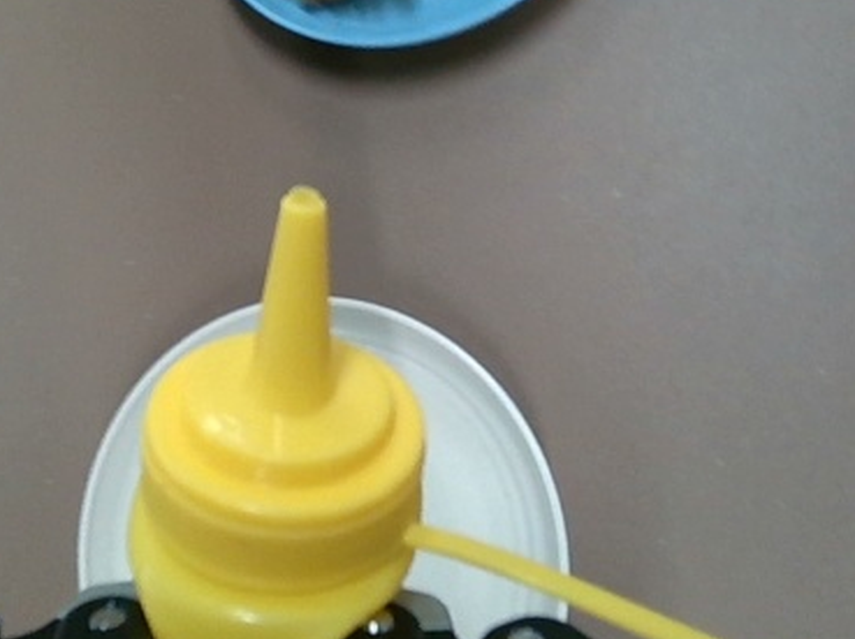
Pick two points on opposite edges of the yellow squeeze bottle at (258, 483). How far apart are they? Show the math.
Actual size ~ 3.6 cm
Edges: (141, 469), (420, 504)
Apparent size = sqrt((420 - 141)**2 + (504 - 469)**2) = 281 px
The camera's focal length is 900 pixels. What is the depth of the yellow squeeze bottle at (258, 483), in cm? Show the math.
Distance from the camera = focal length * actual size / apparent size = 900 * 3.6 / 281 = 11.5 cm
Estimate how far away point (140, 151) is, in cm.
43.2
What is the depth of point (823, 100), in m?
0.339
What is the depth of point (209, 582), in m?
0.111
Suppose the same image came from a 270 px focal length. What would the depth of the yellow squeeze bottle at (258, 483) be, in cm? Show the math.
Distance from the camera = focal length * actual size / apparent size = 270 * 3.6 / 281 = 3.5 cm
